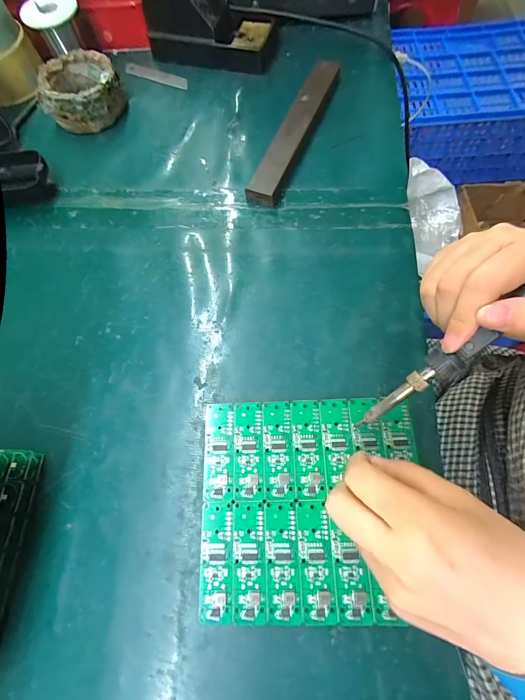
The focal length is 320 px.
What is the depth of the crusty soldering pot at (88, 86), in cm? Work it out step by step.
Endpoints: (37, 92), (127, 93)
Real size ≈ 10.5 cm
Apparent size = √((127 − 37)² + (93 − 92)²) = 90 px
Depth = focal length × real size / apparent size = 320 × 10.5 / 90 = 37.3 cm
